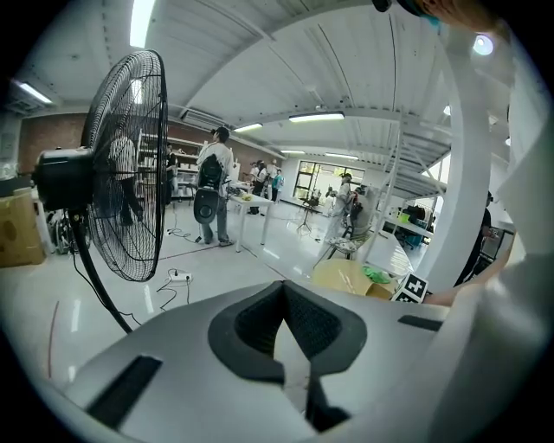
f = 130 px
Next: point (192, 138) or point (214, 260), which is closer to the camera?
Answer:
Point (214, 260)
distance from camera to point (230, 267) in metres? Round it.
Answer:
1.5 meters
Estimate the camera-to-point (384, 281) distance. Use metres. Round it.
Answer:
0.6 meters
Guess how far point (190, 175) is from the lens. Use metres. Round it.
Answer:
3.7 meters
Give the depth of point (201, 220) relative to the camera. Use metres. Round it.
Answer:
1.6 meters
